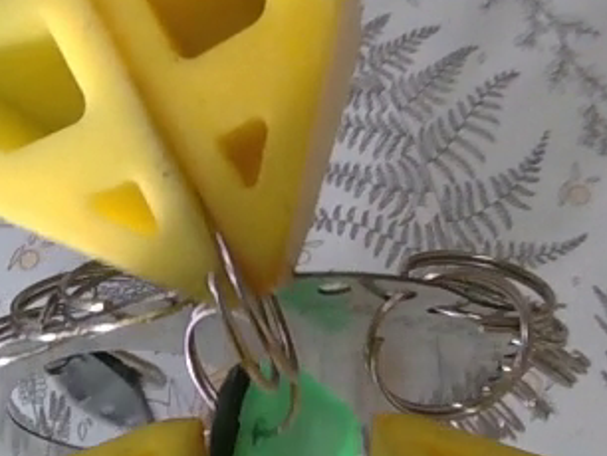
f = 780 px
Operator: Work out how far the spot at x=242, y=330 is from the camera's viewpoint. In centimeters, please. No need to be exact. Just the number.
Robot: 9
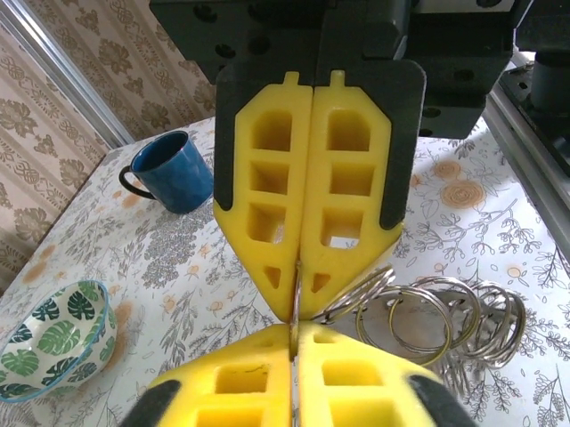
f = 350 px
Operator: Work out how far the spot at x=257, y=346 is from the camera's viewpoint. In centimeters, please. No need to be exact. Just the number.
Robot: 8
